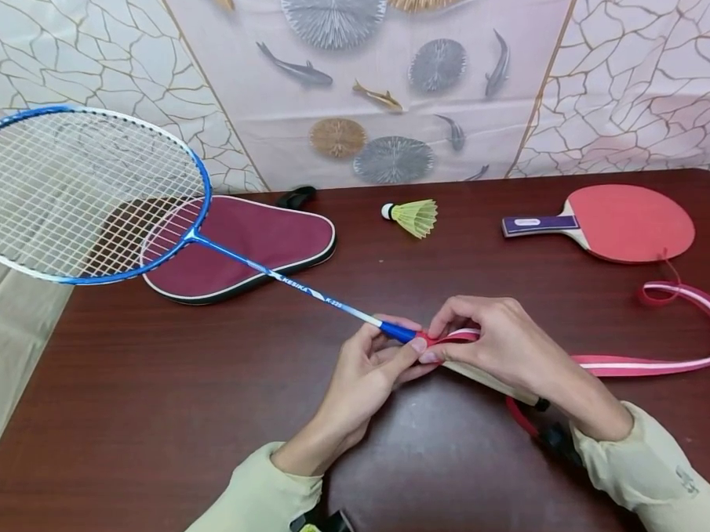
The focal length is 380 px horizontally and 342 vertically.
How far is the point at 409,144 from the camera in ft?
1.739

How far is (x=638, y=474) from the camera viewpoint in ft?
0.939

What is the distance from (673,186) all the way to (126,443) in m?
0.842

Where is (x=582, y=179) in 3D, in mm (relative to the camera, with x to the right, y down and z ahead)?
(362, -153, 590)

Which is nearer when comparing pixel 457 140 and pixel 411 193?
pixel 457 140

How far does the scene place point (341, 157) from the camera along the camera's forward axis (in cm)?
56.1

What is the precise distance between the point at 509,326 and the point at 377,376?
0.128 m

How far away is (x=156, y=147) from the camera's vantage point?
416mm

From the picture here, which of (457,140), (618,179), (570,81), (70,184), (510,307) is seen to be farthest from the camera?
(618,179)

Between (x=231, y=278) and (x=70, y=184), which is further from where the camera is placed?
(x=231, y=278)

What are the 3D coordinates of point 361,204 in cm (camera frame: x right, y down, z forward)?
(1.2, -11.3, 62.4)

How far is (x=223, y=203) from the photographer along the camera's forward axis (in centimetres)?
61.6

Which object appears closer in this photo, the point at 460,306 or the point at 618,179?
the point at 460,306

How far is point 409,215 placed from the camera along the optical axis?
1.786 feet

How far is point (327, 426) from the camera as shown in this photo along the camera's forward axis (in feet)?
1.097

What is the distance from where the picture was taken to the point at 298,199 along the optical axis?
61.0 centimetres

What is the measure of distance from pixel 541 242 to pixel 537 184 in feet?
0.423

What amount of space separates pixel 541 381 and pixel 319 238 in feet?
1.168

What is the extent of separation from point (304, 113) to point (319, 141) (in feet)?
0.172

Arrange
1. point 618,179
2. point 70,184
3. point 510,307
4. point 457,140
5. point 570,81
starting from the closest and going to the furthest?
point 510,307 → point 70,184 → point 570,81 → point 457,140 → point 618,179

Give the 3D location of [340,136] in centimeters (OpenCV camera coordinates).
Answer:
(-2.0, -19.6, 51.5)

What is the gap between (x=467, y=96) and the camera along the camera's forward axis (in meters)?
0.448

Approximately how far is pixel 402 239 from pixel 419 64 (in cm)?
25.9
